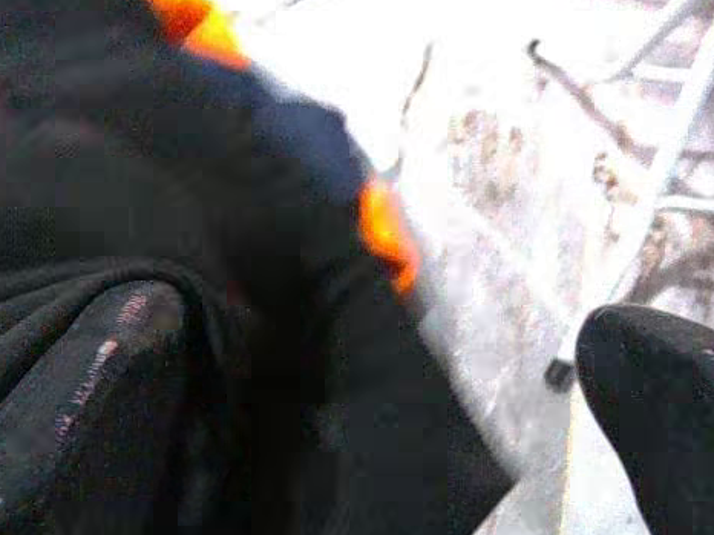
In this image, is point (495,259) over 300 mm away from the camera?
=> yep
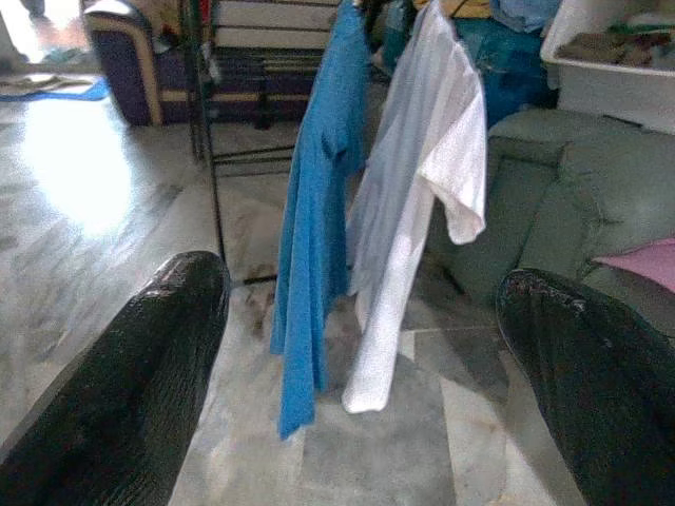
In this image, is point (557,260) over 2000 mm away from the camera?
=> nope
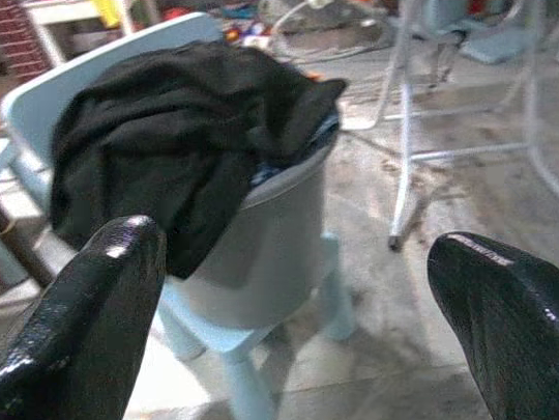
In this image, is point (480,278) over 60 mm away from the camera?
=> yep
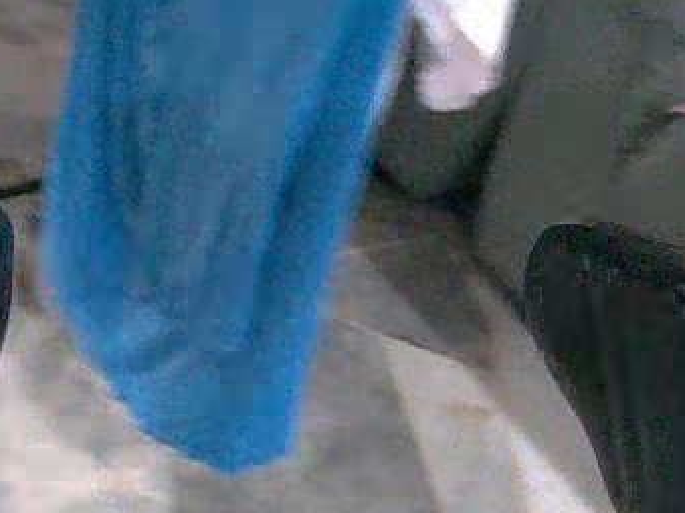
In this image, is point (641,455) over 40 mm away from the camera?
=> yep
